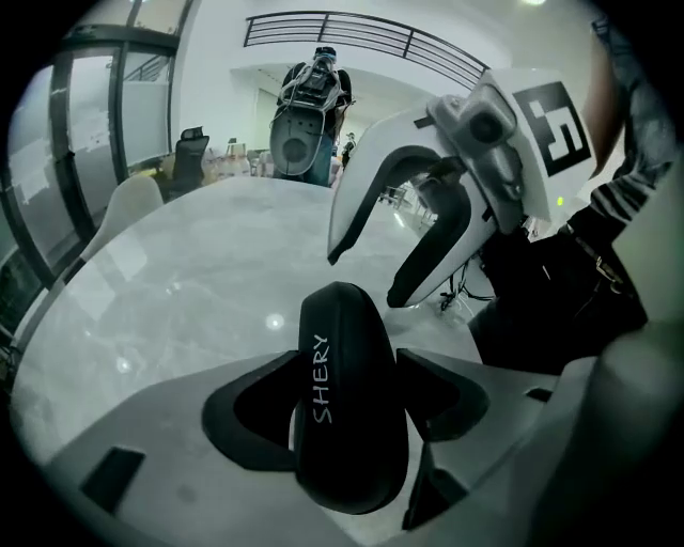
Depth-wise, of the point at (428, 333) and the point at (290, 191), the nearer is the point at (428, 333).
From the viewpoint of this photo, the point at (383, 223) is 16.1 in away.
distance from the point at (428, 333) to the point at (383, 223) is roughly 12.0 in
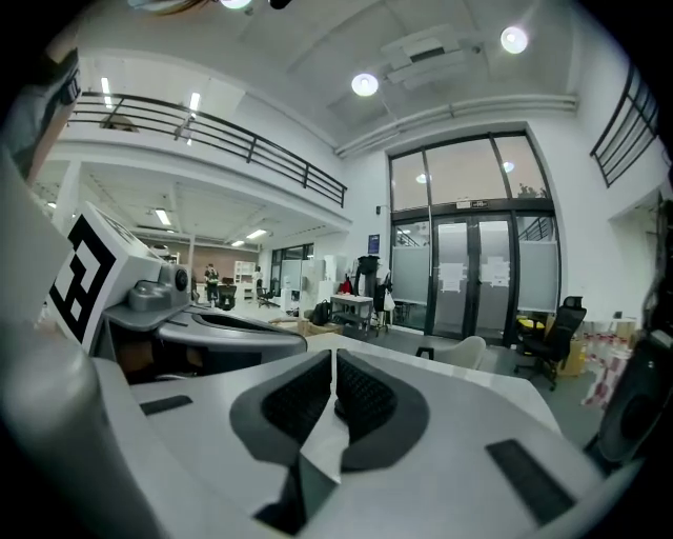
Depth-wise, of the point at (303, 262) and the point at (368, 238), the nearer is the point at (368, 238).
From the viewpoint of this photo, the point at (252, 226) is 156.7 in away.
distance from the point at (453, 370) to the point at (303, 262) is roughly 164.8 in
